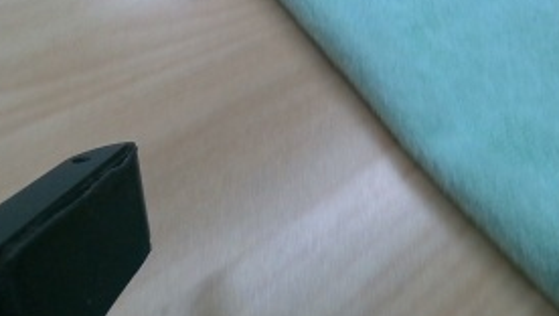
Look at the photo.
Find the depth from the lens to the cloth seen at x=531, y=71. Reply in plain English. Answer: The distance between the lens and the cloth seen at x=531, y=71 is 160 mm.
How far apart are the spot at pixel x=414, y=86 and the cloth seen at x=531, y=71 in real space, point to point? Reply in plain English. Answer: Measured in 3D, the distance from the spot at pixel x=414, y=86 to the cloth seen at x=531, y=71 is 49 mm.
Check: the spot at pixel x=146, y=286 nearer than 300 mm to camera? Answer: Yes.
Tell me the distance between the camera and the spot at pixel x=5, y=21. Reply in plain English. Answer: The z-distance from the camera to the spot at pixel x=5, y=21 is 187 mm.
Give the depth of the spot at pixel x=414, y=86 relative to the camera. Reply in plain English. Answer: Seen from the camera, the spot at pixel x=414, y=86 lies at a depth of 156 mm.
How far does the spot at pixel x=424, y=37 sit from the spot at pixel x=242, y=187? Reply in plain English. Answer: The spot at pixel x=242, y=187 and the spot at pixel x=424, y=37 sit about 93 mm from each other.
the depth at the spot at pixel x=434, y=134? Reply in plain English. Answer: The picture puts the spot at pixel x=434, y=134 at a depth of 146 mm.
